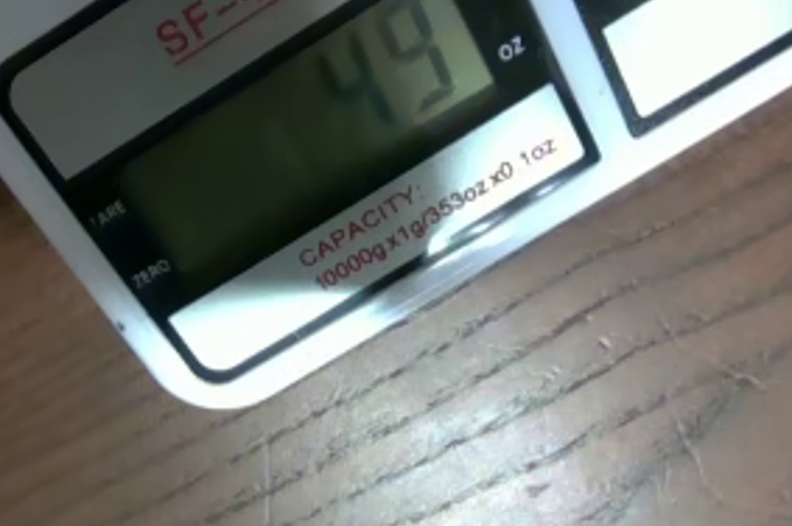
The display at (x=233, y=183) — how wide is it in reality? About 2 cm
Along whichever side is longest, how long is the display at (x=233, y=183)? About 5 cm
